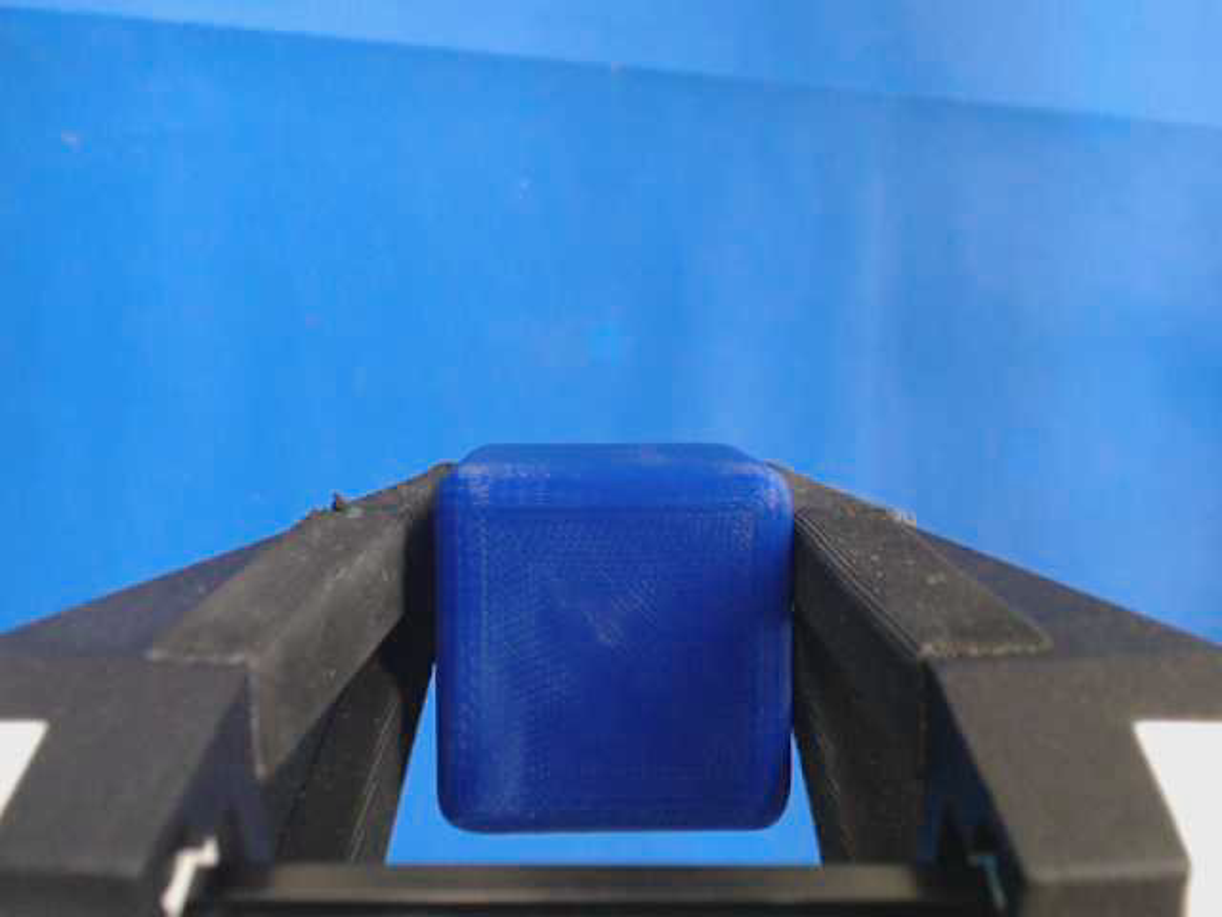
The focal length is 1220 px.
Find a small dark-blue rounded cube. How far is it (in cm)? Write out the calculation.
Pixel: (611, 642)
Endpoints: (438, 639), (791, 639)
Size in the image = 791 - 438 = 353 px
True size: about 3.7 cm
Distance from the camera = focal length * true size / size in the image = 1220 * 3.7 / 353 = 12.8 cm
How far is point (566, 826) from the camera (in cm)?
12.6
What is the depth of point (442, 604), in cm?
12.8
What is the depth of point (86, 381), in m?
0.360
